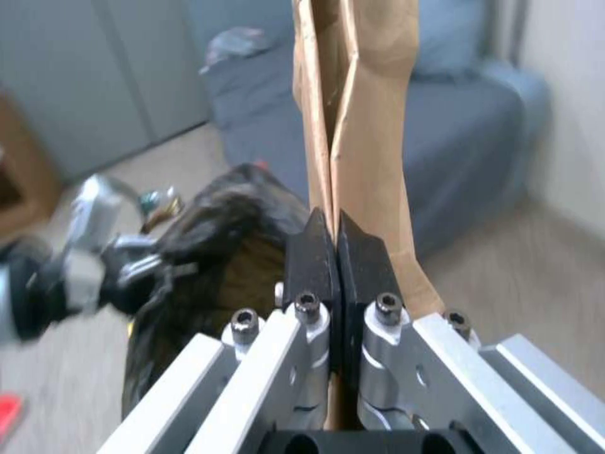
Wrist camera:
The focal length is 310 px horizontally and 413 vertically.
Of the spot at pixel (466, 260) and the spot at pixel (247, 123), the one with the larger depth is the spot at pixel (247, 123).
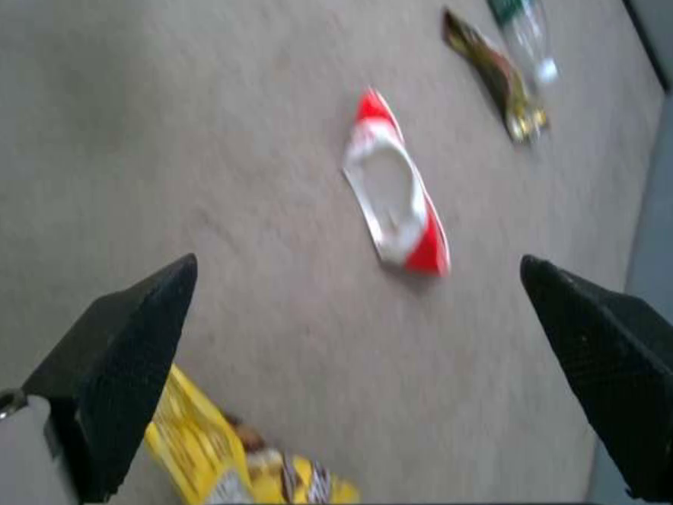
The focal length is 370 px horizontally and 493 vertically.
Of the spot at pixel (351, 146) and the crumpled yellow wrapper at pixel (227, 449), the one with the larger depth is the spot at pixel (351, 146).
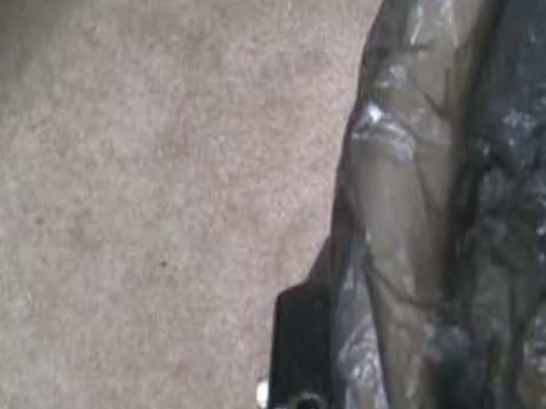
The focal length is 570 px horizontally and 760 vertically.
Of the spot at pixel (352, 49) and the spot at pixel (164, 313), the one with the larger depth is the spot at pixel (352, 49).
